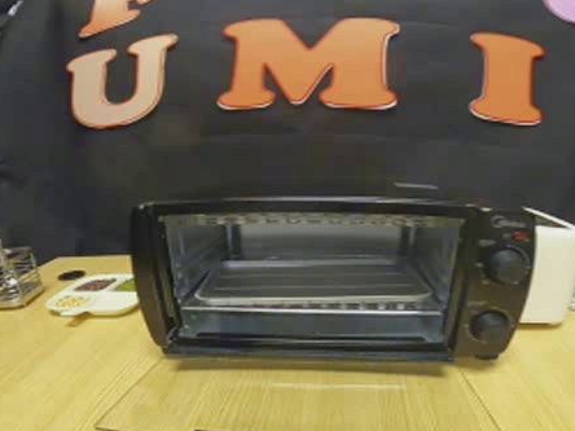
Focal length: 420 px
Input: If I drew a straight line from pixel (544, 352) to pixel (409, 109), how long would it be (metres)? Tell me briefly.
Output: The 3D distance between pixel (544, 352) and pixel (409, 109) comes to 0.670 metres.
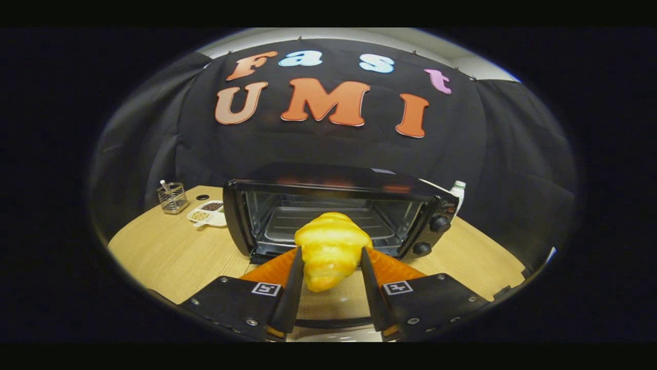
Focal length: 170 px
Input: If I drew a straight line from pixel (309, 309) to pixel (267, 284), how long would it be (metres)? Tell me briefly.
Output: The 3D distance between pixel (309, 309) and pixel (267, 284) comes to 0.173 metres.
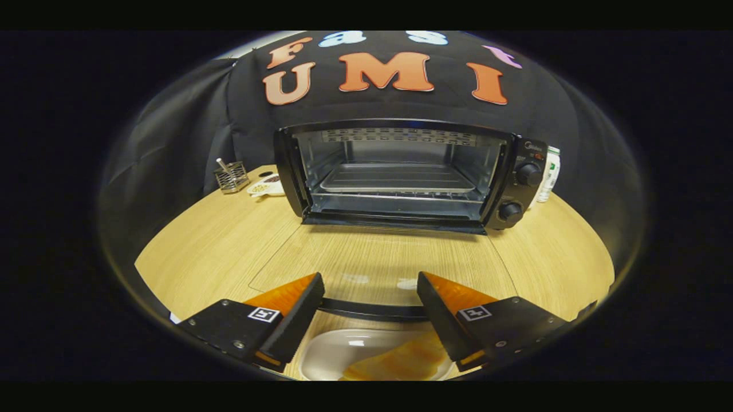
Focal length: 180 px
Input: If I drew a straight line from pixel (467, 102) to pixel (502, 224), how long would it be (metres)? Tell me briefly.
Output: The 3D distance between pixel (467, 102) and pixel (502, 224) comes to 0.664 metres.
